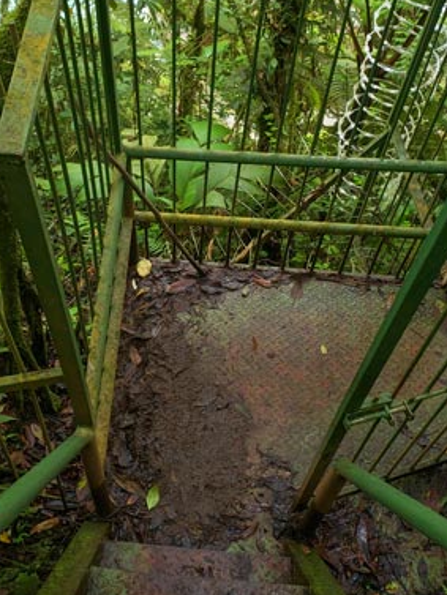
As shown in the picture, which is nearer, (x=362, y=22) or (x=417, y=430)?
(x=417, y=430)

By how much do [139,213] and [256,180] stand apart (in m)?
1.36

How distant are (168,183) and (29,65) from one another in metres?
3.11

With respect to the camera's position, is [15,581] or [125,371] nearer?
[15,581]

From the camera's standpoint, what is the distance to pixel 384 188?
11.9 ft

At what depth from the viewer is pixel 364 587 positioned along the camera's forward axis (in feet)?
8.62

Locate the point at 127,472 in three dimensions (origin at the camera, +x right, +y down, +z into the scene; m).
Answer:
(-0.46, 0.82, 2.84)

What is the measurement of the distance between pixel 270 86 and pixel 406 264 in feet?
5.87

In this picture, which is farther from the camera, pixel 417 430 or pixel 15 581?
pixel 417 430

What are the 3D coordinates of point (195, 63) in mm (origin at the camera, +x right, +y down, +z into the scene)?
(-244, -2017, 4791)

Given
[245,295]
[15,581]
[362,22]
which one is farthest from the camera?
[362,22]

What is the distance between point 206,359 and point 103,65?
62.4 inches

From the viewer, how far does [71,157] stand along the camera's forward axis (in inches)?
192

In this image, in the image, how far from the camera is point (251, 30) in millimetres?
4651

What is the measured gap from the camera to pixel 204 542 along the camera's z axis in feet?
8.94

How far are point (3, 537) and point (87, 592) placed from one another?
20.8 inches

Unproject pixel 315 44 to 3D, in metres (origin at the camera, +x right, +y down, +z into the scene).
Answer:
(0.71, -1.94, 4.27)

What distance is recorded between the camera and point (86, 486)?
9.54 ft

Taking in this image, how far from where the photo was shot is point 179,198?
380 cm

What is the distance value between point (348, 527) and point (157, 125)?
3.99 m

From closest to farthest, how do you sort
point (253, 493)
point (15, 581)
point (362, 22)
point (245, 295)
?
1. point (15, 581)
2. point (253, 493)
3. point (245, 295)
4. point (362, 22)

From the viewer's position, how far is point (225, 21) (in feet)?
14.7

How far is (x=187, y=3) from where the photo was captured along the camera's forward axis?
203 inches
